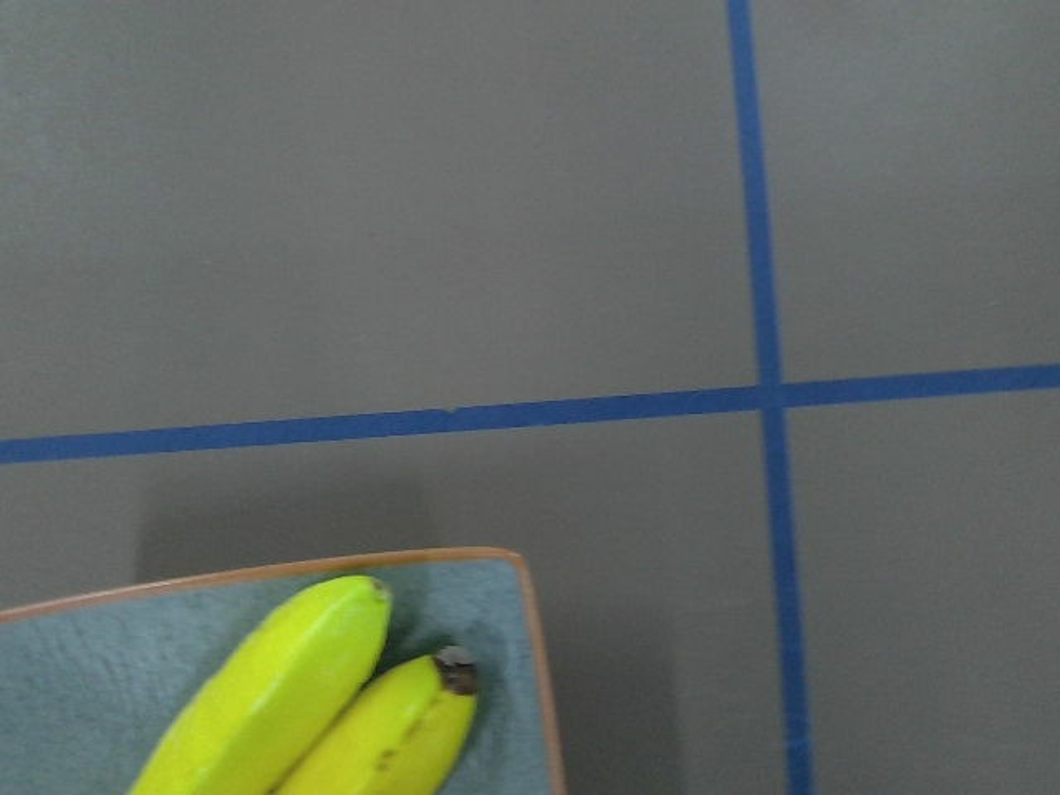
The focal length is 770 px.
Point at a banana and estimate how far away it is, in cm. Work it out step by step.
Location: (255, 716)
Edges: (226, 662), (312, 739)
Span in pixels = sqrt((312 - 226)^2 + (739 - 662)^2) = 115 px
True span: about 3.7 cm
Depth = focal length * true span / span in pixels = 770 * 3.7 / 115 = 24.8 cm
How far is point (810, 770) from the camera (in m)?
0.310
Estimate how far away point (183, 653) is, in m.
0.264
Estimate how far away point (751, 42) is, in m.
0.344
